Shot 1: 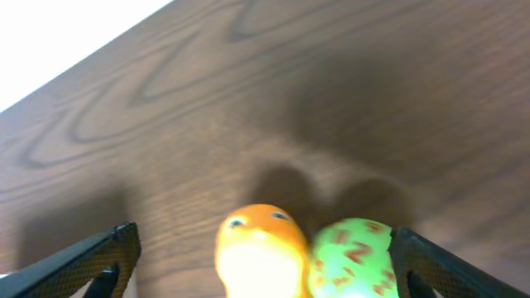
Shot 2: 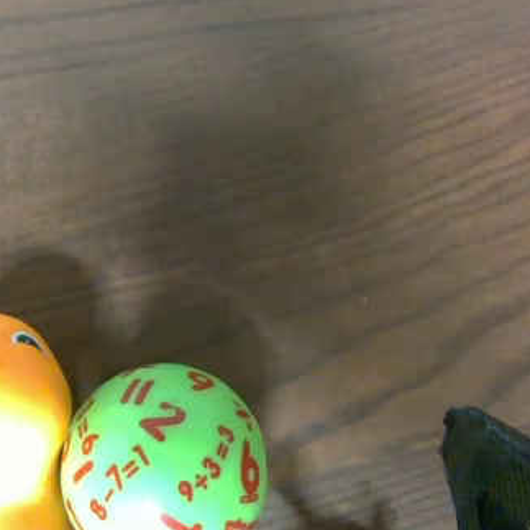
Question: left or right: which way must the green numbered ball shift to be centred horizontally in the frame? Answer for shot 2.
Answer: Right.

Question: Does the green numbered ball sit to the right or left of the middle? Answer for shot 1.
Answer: Right.

